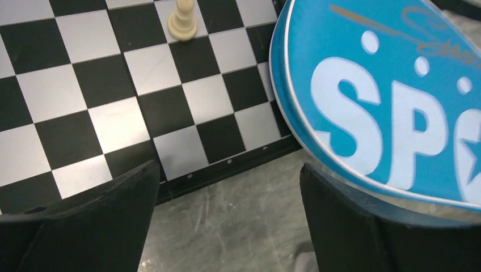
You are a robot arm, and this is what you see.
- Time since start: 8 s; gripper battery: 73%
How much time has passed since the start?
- 8 seconds have passed since the start.
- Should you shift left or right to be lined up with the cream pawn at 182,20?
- Left.
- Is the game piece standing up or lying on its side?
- Standing upright.
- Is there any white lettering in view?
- Yes, on the blue item.
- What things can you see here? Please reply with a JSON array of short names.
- ["checkered board", "cream game piece", "blue item with white lettering", "grey surface", "two dark gripper fingers"]
